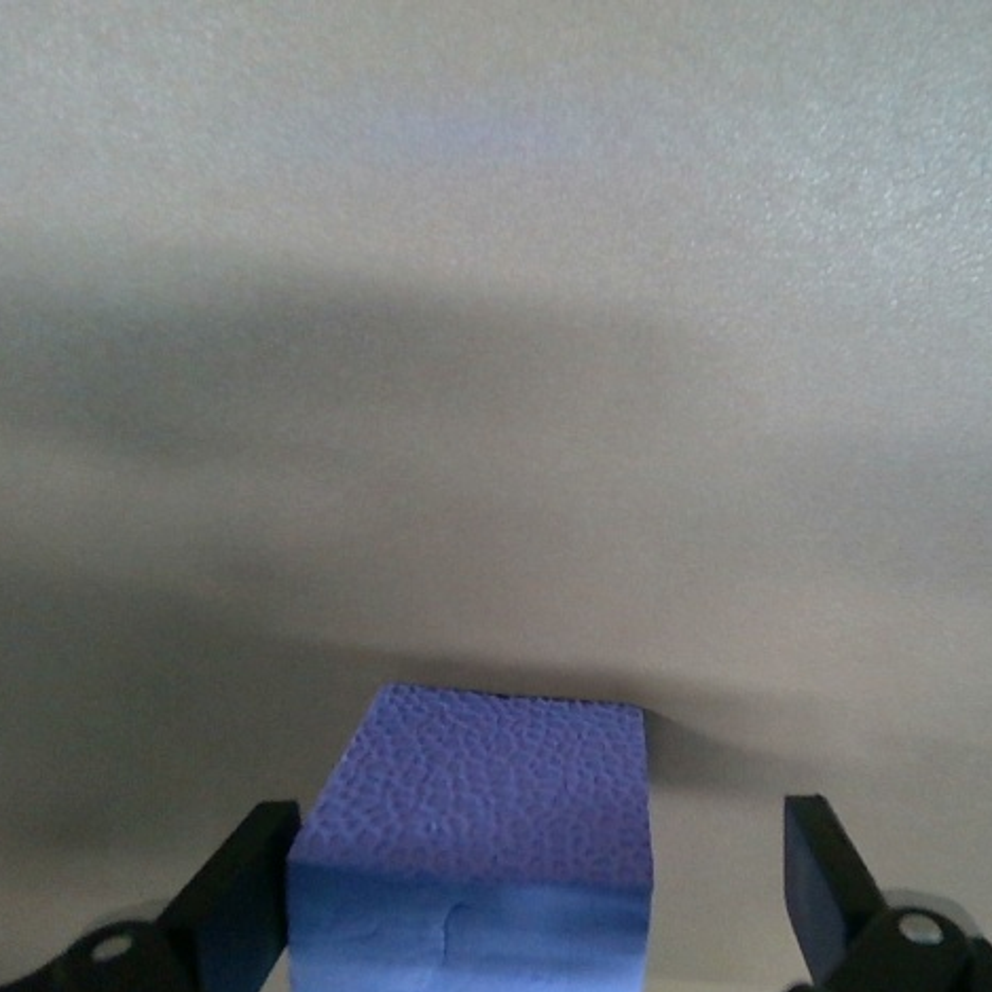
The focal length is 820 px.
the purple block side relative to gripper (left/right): left
